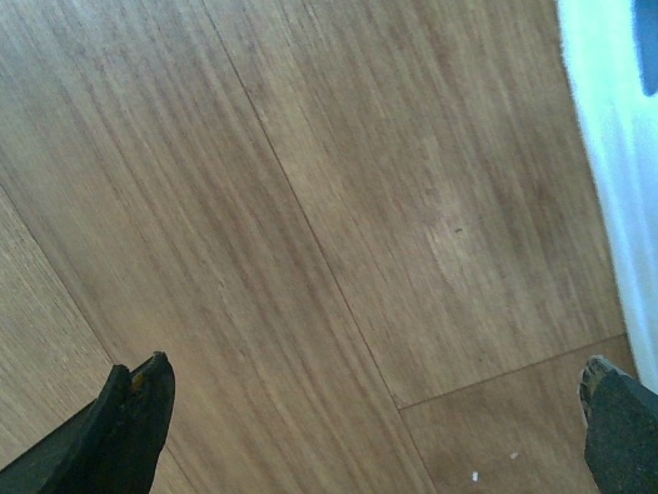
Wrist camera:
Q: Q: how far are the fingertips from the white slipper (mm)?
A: 106 mm.
